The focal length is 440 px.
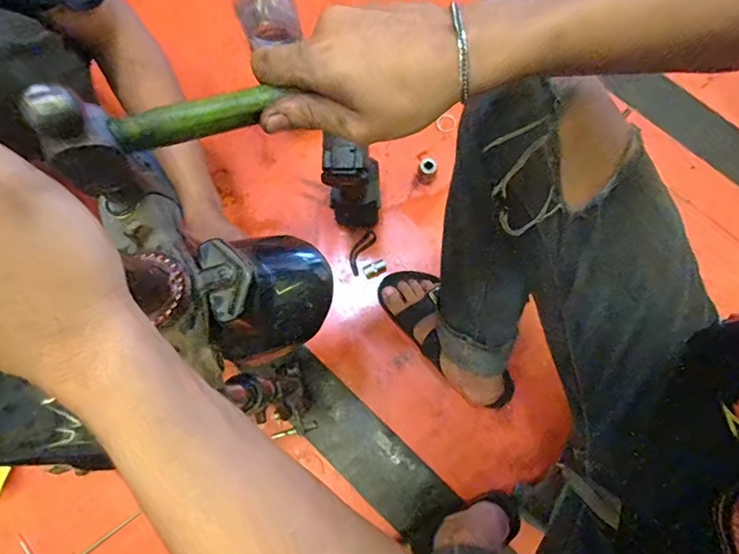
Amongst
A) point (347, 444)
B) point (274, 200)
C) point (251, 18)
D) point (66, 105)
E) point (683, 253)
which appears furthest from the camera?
point (274, 200)

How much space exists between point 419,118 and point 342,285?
1.748 ft

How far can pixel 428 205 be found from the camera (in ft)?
2.652

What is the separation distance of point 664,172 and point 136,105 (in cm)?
87.4

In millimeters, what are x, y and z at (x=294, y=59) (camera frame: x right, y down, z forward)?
(-42, -123, 247)

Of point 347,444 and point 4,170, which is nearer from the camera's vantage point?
point 4,170

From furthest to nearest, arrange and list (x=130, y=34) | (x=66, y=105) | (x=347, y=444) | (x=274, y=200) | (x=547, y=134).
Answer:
1. (x=274, y=200)
2. (x=347, y=444)
3. (x=130, y=34)
4. (x=547, y=134)
5. (x=66, y=105)

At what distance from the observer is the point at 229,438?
181 millimetres

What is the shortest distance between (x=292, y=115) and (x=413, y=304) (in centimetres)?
49.7

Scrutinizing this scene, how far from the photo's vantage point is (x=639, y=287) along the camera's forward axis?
390 millimetres

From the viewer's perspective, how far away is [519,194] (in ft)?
1.289

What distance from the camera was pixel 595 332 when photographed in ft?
1.365

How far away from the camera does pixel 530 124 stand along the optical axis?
35.8 cm

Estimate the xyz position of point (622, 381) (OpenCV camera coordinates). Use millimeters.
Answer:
(243, 100, 412)

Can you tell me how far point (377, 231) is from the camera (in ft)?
2.670

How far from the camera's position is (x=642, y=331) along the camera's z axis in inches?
15.72

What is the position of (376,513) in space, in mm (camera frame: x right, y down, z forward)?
(12, 373, 702)

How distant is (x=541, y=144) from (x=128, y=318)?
0.331 meters

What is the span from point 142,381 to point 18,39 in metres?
0.456

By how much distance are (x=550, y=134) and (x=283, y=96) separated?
0.733ft

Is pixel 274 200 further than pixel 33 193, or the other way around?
pixel 274 200

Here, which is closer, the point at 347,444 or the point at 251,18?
the point at 251,18

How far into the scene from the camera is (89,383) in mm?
159
